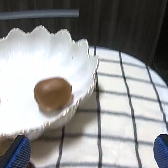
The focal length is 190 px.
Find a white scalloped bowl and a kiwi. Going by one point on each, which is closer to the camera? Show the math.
White scalloped bowl: pixel (27, 48), depth ≈ 41.9 cm
Kiwi: pixel (53, 92), depth ≈ 29.3 cm
Depths: 29.3 < 41.9
Closer: kiwi
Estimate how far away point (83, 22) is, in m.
0.870
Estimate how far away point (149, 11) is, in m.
0.837
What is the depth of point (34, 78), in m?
0.387
